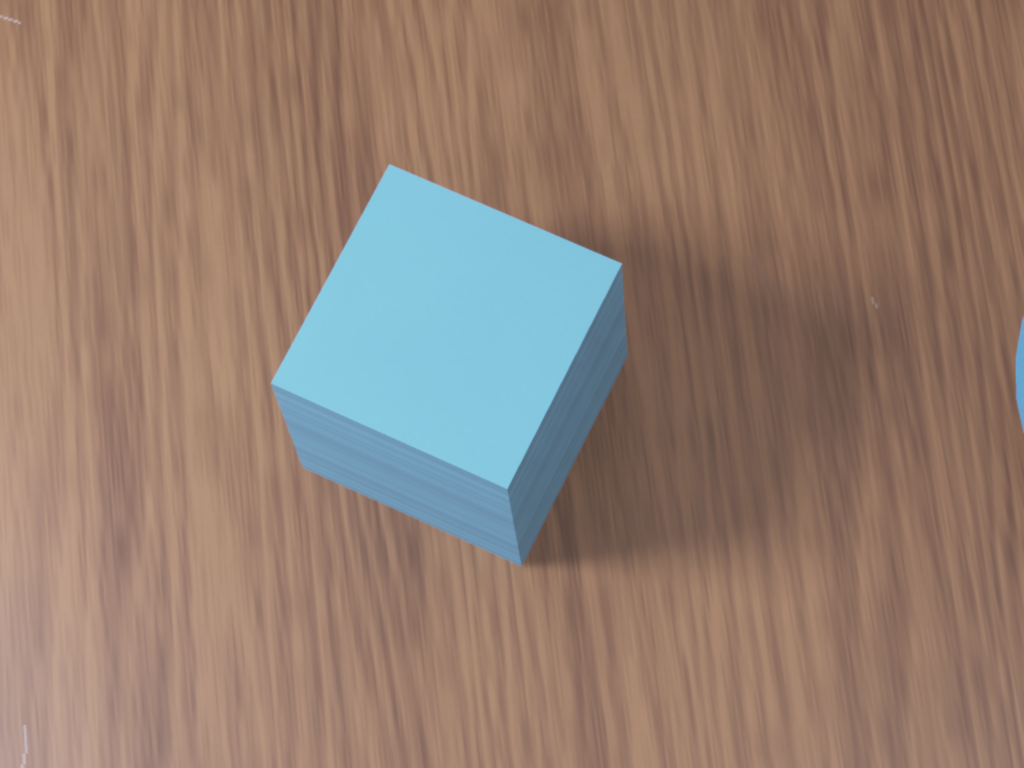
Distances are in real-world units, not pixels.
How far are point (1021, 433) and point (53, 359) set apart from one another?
0.658ft

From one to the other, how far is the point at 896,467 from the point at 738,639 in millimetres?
48

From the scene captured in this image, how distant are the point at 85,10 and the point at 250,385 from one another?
96 mm

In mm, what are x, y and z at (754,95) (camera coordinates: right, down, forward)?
(52, -61, 655)

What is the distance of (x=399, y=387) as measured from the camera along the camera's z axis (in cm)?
58.4

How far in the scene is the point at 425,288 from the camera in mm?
590

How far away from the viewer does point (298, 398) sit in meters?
0.59

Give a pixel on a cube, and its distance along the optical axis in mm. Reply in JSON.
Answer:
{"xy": [454, 363], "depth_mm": 585}

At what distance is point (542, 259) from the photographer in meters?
0.59

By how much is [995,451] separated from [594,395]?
3.25 inches

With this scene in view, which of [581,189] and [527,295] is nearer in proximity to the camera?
[527,295]

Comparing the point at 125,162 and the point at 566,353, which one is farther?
the point at 125,162

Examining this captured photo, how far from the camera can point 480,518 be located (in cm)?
60.4

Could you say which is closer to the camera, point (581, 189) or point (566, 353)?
point (566, 353)

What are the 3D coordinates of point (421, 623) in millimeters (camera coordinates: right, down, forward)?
(-18, 48, 619)

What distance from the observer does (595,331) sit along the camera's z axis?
59.3 centimetres

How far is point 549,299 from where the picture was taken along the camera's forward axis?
588 millimetres

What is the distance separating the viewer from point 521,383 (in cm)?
58.3
